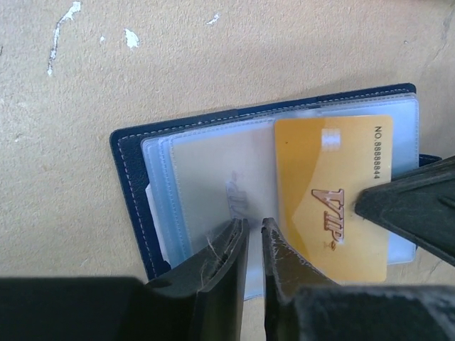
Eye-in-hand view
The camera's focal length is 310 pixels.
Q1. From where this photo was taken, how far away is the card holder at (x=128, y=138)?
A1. about 12.9 centimetres

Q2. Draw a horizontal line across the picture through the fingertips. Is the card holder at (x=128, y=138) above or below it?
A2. above

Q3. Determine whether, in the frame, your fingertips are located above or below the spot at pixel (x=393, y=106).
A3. below

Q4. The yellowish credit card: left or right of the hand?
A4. right

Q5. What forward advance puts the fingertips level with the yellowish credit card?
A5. about 2.2 centimetres

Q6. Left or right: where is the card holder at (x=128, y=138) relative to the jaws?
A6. left

